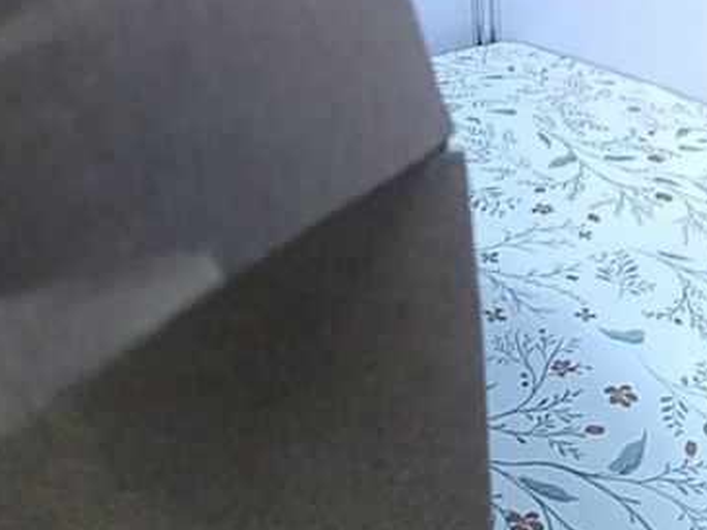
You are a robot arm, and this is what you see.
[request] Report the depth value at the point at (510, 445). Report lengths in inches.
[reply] The point at (510, 445) sits about 11.7 in away.
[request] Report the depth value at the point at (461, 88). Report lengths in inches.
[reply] The point at (461, 88) sits about 28.6 in away.
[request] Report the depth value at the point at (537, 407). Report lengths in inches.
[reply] The point at (537, 407) sits about 12.5 in away.
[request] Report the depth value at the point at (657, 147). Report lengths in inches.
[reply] The point at (657, 147) sits about 22.1 in away.
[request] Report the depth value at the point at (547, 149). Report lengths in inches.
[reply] The point at (547, 149) sits about 22.5 in away.
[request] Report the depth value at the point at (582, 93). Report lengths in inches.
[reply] The point at (582, 93) sits about 27.3 in away.
